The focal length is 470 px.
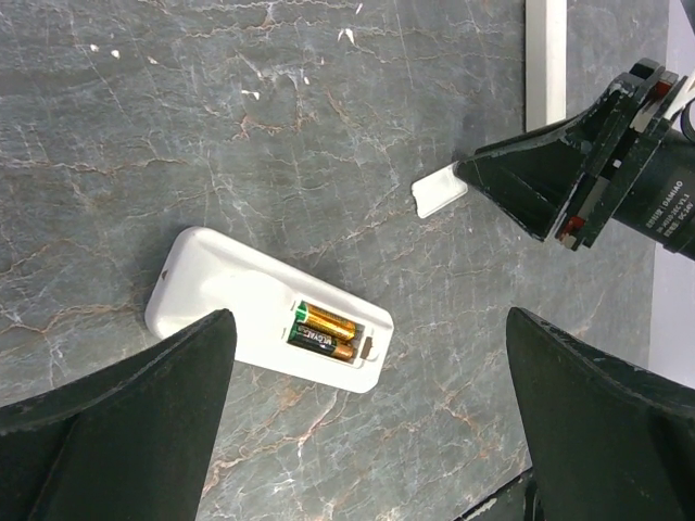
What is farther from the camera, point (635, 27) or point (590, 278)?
point (635, 27)

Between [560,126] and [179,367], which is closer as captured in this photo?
[179,367]

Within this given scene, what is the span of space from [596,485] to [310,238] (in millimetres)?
185

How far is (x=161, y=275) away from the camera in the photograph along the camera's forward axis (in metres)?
0.195

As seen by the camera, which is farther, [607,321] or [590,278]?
[607,321]

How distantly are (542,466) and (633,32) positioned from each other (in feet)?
1.986

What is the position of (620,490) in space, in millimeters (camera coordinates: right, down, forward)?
(47, 40, 77)

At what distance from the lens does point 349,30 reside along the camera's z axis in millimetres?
257

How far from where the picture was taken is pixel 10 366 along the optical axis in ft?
0.557

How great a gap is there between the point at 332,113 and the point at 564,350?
189mm

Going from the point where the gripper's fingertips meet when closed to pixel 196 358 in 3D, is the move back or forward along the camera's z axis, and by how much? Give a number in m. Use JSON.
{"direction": "back", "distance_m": 0.032}

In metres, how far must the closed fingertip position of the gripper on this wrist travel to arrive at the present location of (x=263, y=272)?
0.077

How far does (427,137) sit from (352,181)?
7.2 cm

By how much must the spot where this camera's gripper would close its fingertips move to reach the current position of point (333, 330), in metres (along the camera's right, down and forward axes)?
(-0.014, 0.017, 0.092)

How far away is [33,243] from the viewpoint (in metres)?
0.172

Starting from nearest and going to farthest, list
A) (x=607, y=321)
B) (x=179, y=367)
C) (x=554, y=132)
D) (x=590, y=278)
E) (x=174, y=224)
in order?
(x=179, y=367)
(x=174, y=224)
(x=554, y=132)
(x=590, y=278)
(x=607, y=321)

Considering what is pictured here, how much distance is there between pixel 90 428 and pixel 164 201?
13.9cm

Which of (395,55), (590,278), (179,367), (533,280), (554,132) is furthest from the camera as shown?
(590,278)

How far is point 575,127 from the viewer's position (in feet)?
0.798

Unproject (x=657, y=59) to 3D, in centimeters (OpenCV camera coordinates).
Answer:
(41.7, -27.1, 60.2)

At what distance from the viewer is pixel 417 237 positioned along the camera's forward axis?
0.304 m

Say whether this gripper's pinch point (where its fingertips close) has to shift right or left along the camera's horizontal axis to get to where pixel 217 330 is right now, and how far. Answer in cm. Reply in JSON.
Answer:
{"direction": "left", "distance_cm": 4.3}

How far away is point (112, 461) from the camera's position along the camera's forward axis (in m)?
0.081

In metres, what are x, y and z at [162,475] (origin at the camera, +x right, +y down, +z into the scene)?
(-0.038, 0.045, 0.099)

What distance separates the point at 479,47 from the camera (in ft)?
1.103

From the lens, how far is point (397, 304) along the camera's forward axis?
0.974 ft

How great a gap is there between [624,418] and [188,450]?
0.094 meters
